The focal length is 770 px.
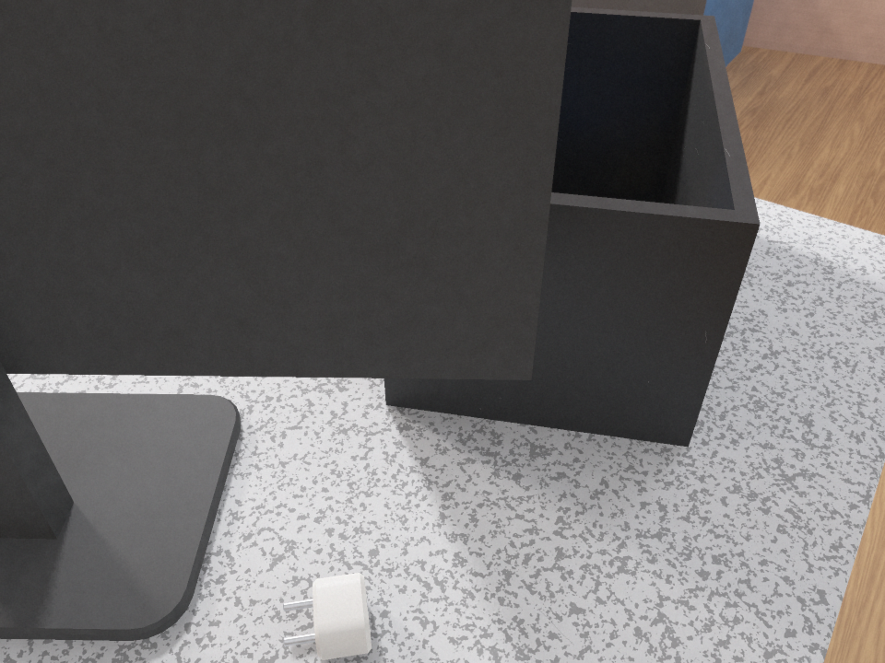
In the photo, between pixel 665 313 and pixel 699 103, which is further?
pixel 699 103

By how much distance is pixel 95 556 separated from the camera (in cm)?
42.4

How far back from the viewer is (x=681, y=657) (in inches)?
15.42

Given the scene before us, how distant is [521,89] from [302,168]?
90 mm

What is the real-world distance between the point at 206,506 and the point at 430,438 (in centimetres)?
14.4

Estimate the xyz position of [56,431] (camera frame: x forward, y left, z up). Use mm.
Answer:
(493, 247, -64)

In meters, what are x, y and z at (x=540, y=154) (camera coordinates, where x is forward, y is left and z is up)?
(0.299, -0.038, 0.069)

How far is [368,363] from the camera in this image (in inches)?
14.75

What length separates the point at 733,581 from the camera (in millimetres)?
424

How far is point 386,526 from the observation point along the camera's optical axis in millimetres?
451

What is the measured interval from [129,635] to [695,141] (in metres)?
0.47

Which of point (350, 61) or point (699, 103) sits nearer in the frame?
point (350, 61)

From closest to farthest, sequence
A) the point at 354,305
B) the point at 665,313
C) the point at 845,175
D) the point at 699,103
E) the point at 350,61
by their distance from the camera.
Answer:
the point at 350,61
the point at 354,305
the point at 665,313
the point at 699,103
the point at 845,175

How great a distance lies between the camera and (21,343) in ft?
1.21

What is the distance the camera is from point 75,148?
301mm

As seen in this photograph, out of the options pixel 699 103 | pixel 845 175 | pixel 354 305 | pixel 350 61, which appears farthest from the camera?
pixel 845 175

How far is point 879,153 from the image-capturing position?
2375 mm

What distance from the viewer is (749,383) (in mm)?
539

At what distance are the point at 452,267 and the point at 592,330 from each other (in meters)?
0.14

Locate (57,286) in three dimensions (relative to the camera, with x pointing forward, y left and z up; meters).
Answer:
(0.347, 0.173, 0.020)

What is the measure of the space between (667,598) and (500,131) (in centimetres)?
27.1

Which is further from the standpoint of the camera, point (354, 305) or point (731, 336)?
point (731, 336)

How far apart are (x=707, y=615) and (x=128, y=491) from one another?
1.099 feet
